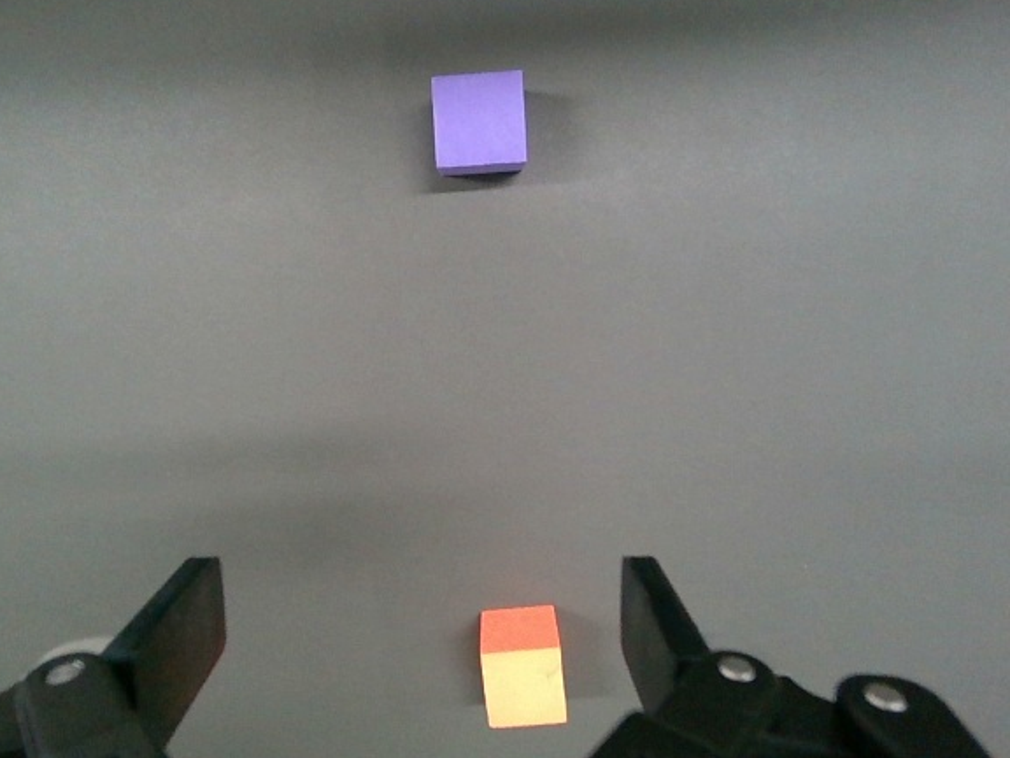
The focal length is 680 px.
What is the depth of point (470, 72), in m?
0.50
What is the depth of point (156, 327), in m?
0.54
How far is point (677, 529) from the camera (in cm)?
54.7
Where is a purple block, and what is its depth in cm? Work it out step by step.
Location: (477, 106)
Endpoints: (476, 74), (482, 172)
Size in the image = sqrt((482 - 476)**2 + (172 - 74)**2) = 98 px
True size ~ 6.4 cm
Distance = focal length * true size / size in the image = 680 * 6.4 / 98 = 44.4 cm
